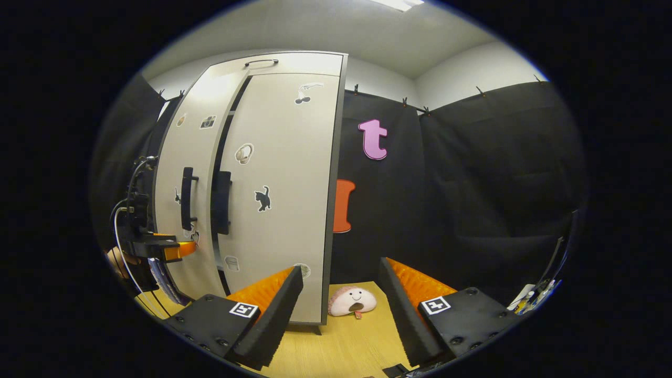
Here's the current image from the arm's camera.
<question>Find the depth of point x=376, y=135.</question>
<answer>1043 millimetres</answer>
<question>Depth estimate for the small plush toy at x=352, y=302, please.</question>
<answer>565 millimetres</answer>
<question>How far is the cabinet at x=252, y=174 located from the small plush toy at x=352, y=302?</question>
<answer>662 millimetres</answer>
